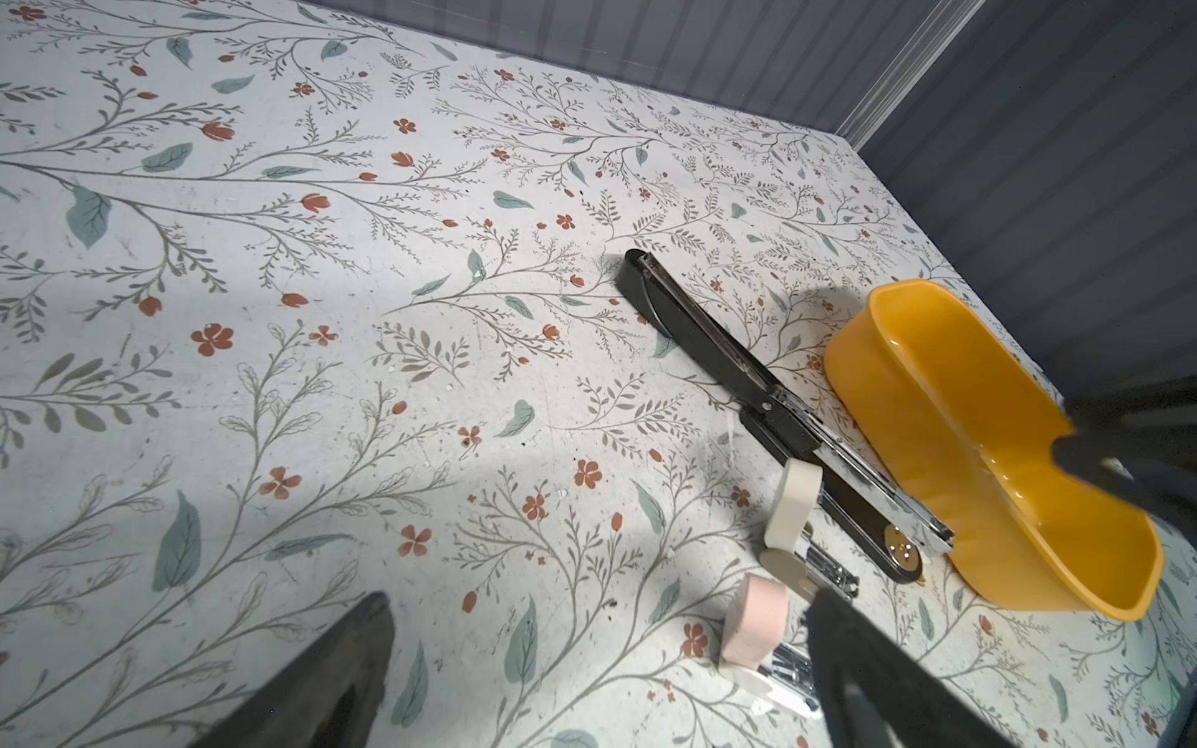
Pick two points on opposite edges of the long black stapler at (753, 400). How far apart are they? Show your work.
True size ~ 27.8 cm
Opposite edges: (617, 275), (918, 551)
Apparent size = sqrt((918 - 617)**2 + (551 - 275)**2) = 408 px
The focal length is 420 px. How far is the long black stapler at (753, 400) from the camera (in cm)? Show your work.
Distance from the camera = focal length * true size / apparent size = 420 * 27.8 / 408 = 28.6 cm
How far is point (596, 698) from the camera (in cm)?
18.8
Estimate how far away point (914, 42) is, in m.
0.658
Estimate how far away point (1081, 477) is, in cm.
18.6
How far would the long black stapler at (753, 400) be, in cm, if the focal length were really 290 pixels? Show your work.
Distance from the camera = focal length * true size / apparent size = 290 * 27.8 / 408 = 19.8 cm
